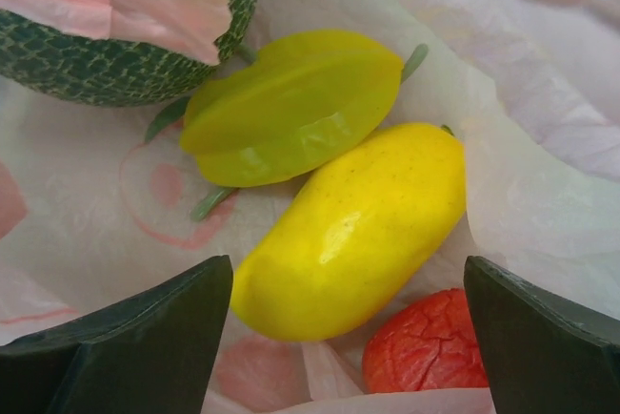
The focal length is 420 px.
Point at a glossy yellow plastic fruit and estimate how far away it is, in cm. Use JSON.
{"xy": [370, 219], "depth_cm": 16.7}
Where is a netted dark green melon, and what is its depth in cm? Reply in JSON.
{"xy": [103, 86], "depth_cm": 14.1}
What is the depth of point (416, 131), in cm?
18.7
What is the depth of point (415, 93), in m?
0.21
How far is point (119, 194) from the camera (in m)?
0.20
